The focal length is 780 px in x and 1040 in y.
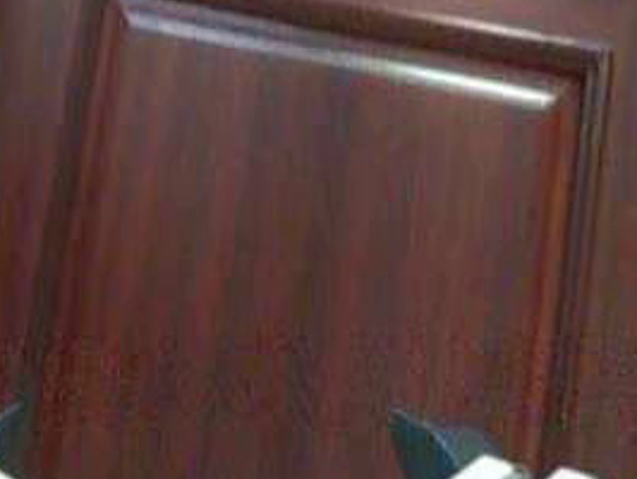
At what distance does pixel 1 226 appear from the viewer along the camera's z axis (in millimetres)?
657

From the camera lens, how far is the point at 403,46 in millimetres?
675

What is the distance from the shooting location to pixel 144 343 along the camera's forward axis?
2.158ft

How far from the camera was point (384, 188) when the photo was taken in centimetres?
66.8

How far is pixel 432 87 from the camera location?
674 millimetres

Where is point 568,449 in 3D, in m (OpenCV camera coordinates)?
(0.186, 0.119, 0.654)

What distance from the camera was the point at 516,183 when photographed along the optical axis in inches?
26.32

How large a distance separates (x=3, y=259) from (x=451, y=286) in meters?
0.38

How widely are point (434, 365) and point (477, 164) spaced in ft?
0.42

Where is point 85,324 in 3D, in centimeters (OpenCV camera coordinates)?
(-20.2, 5.6, 65.8)

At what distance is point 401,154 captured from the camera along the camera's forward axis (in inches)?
26.37

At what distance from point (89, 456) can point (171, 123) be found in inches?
8.89

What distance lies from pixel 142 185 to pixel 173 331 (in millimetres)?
99

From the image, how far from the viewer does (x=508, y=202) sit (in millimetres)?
668

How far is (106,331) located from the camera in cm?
65.8

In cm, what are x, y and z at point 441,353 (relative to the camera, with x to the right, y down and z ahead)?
(9.4, 6.7, 66.1)

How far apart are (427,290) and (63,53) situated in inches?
13.71
